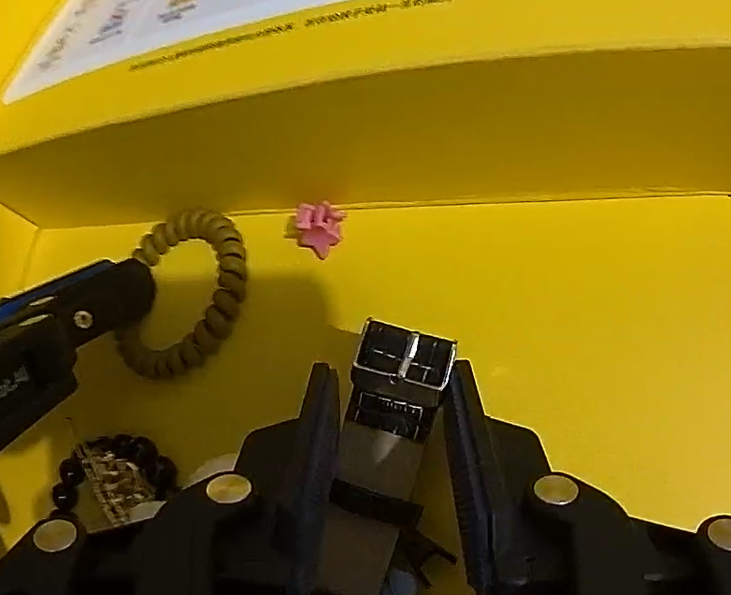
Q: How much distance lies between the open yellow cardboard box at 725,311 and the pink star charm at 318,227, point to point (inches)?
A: That's roughly 4.3 in.
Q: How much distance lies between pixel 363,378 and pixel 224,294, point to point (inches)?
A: That's roughly 2.7 in.
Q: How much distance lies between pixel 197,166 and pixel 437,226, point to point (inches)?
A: That's roughly 2.8 in.
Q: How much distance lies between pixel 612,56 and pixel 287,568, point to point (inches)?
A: That's roughly 4.0 in.
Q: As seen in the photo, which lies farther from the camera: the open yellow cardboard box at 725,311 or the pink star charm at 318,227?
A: The pink star charm is the more distant one.
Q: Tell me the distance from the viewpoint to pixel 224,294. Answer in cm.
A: Close to 17.1 cm.
